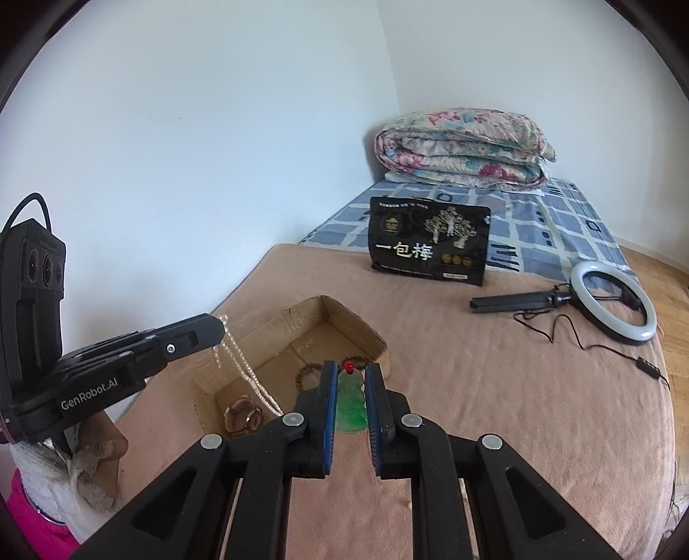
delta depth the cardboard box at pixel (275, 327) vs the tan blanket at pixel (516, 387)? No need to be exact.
115mm

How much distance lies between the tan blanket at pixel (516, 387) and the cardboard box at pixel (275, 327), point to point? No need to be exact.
378mm

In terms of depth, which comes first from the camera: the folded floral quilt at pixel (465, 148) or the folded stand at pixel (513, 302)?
the folded stand

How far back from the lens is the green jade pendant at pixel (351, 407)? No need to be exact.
116mm

